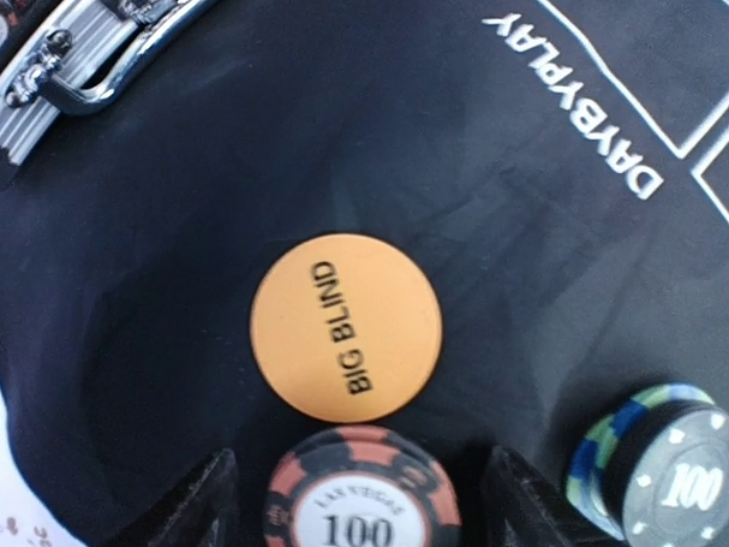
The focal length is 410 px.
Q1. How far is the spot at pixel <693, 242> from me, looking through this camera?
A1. Approximately 9.4 centimetres.

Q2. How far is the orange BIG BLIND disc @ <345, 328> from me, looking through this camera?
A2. Approximately 10.1 centimetres.

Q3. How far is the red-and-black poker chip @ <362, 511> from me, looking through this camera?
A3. Approximately 7.1 centimetres.

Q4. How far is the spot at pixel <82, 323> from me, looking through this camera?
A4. Approximately 11.7 centimetres.

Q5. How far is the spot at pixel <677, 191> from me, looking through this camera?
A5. Approximately 9.7 centimetres.

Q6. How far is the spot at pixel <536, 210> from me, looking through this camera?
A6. Approximately 10.2 centimetres.

